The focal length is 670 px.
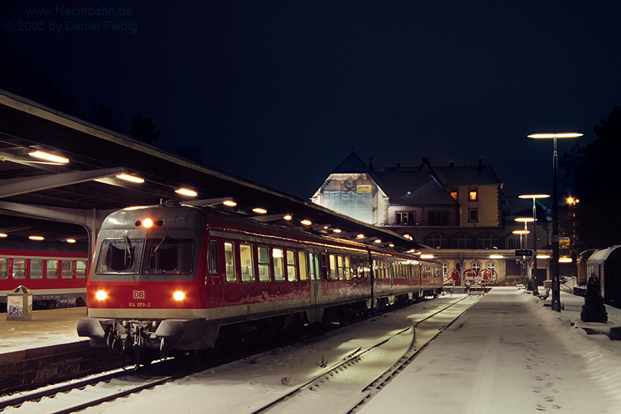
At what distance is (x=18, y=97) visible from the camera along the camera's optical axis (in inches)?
404

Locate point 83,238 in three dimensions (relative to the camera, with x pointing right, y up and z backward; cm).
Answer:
(-1047, -145, -3095)

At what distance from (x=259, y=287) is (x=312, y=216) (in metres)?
10.9

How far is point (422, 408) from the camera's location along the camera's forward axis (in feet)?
30.2

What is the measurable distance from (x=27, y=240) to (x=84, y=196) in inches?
447

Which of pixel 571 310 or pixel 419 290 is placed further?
pixel 419 290

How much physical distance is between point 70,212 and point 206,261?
832 centimetres

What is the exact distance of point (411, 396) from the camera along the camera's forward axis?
33.1ft

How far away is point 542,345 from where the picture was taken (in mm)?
17062

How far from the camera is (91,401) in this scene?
31.8 feet

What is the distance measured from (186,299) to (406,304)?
90.0 ft

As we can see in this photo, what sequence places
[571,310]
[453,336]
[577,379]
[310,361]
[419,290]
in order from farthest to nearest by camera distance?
[419,290] > [571,310] > [453,336] > [310,361] > [577,379]

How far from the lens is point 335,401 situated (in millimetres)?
10055

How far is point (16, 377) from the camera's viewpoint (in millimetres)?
12273

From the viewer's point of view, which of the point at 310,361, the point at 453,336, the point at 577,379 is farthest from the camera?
the point at 453,336

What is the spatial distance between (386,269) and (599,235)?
28.8 meters

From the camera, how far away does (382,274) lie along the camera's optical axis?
29.1 metres

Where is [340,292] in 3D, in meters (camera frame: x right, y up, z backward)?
(0.97, -2.75, -21.69)

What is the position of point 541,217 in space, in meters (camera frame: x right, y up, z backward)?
(26.19, -1.21, -76.06)

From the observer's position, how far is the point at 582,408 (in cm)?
932

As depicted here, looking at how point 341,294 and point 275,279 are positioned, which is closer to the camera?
point 275,279

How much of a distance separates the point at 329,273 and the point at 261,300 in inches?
226

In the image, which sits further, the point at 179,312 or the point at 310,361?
the point at 310,361
